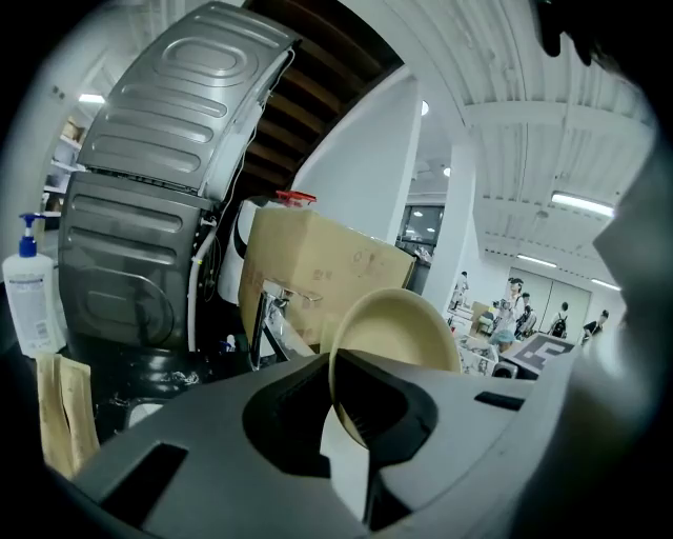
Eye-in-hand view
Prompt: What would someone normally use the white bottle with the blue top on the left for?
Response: Dispensing liquid, such as soap or lotion

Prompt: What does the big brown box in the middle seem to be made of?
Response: It seems to be made of cardboard.

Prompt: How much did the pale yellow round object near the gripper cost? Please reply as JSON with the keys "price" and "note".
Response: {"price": null, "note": "The photo can't show what it cost."}

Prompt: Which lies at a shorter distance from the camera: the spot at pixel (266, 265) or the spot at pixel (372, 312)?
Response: The spot at pixel (372, 312)

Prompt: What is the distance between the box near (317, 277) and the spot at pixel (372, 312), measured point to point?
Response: 24.3 centimeters

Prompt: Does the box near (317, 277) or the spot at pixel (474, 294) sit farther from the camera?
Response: The spot at pixel (474, 294)

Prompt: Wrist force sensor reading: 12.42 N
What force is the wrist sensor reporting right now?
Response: 12.42 N

